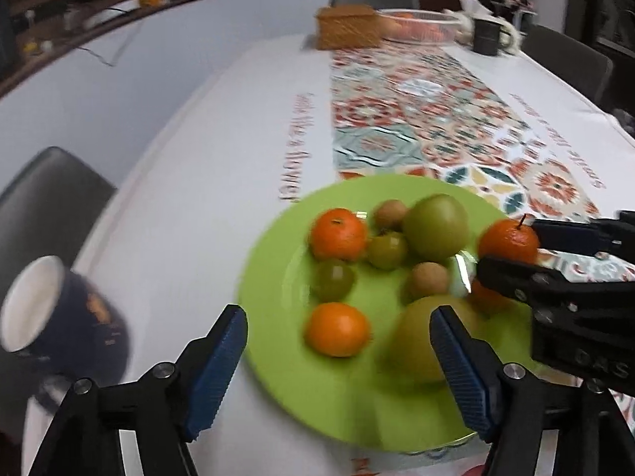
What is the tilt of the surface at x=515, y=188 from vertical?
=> 90 degrees
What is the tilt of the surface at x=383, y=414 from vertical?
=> 70 degrees
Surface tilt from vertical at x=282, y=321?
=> 70 degrees
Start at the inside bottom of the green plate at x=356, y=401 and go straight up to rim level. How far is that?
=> 17 mm
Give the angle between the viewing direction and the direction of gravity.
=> 42 degrees
